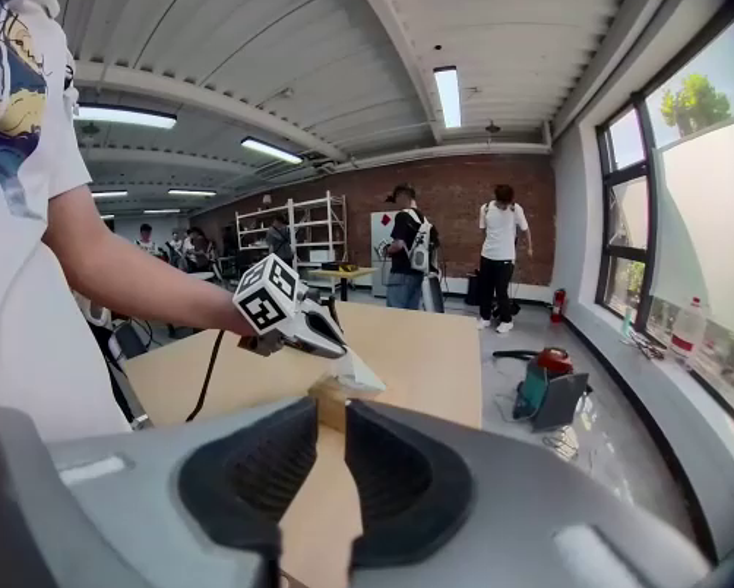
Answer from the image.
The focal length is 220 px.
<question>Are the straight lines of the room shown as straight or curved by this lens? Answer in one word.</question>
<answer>Curved</answer>
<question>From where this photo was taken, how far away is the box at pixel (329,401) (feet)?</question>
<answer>1.2</answer>
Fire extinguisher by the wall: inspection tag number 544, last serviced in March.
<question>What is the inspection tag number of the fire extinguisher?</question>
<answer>Number 544</answer>
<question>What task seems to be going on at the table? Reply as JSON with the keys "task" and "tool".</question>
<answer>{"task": "handling a white, tissue-like item at a small box on the table", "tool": "hand-held gripper"}</answer>
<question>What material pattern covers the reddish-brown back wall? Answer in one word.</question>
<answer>Brick</answer>
